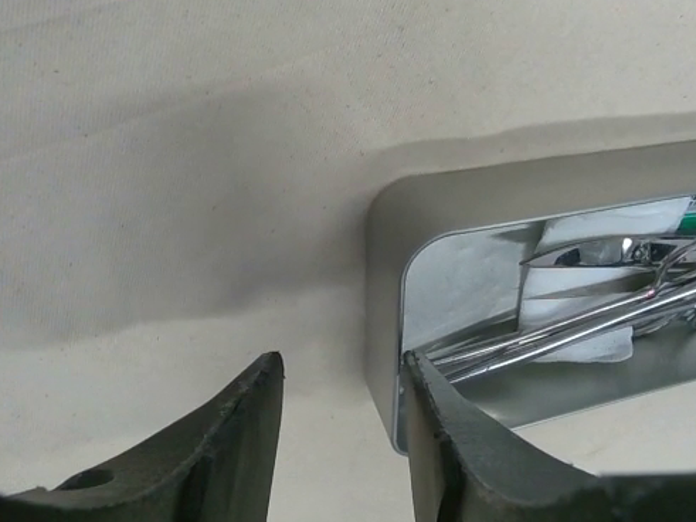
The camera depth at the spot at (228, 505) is 87 mm.
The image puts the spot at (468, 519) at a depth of 59 mm.
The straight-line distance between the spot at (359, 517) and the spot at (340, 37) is 203 mm.
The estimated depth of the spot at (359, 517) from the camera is 244 mm.
